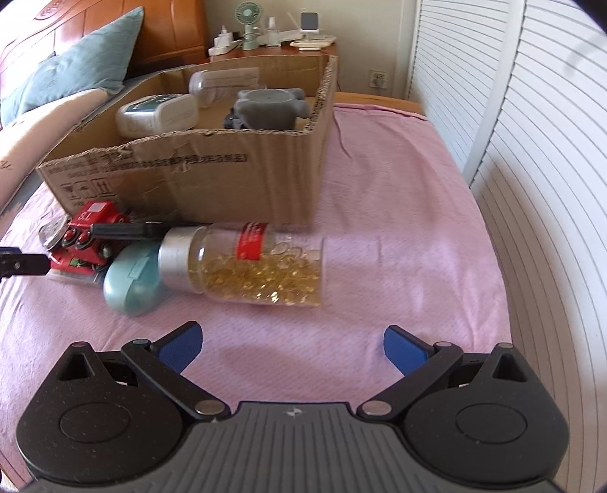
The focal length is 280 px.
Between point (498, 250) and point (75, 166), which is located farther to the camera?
point (498, 250)

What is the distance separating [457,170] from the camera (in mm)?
252

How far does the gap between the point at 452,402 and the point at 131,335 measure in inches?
7.00

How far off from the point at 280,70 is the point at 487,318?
35.2 centimetres

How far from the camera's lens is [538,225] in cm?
29.9

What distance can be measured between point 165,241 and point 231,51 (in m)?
1.059

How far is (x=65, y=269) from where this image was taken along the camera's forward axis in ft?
0.589

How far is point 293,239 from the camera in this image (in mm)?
197

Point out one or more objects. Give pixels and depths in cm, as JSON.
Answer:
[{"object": "white bottle", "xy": [158, 114], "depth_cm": 23.1}, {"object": "teal case", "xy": [131, 288], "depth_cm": 15.4}, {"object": "pill bottle", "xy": [247, 262], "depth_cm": 13.9}]

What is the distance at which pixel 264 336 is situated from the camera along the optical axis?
157 mm

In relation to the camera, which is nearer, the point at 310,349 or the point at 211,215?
the point at 310,349

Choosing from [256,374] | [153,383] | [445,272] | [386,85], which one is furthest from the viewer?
[386,85]

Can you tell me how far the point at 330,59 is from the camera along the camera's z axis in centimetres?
26.6

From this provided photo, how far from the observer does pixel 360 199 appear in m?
0.220

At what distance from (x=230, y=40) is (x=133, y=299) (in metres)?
1.083

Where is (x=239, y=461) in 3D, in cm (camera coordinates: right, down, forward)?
(-1.0, 3.6, 4.1)

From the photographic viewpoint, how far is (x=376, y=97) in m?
0.360

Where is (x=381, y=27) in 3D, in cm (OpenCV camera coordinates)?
(35.5, -97.9, 84.0)
